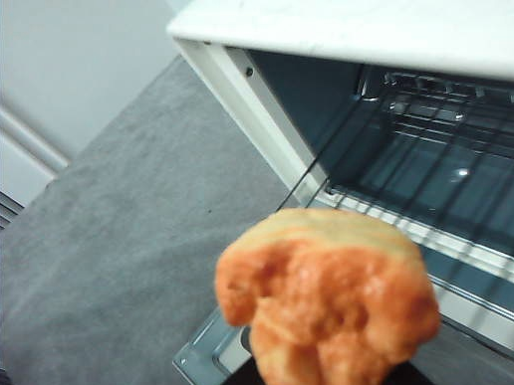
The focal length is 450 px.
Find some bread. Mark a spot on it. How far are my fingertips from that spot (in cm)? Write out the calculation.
Where the fingertips would meet: at (327, 345), depth: about 12.3 cm
Bread: at (325, 319), depth: about 8.3 cm
Forward = object depth - fingertip depth = 8.3 - 12.3 = -4.0 cm
Right of the fingertips: about -0.1 cm
Down from the fingertips: about -1.4 cm
Straight-line distance = sqrt(forward^2 + right^2 + down^2) = sqrt((-4.0)^2 + (-0.1)^2 + (-1.4)^2) = 4.2 cm
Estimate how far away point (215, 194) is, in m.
0.490
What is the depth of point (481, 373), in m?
0.275
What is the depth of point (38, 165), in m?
1.299
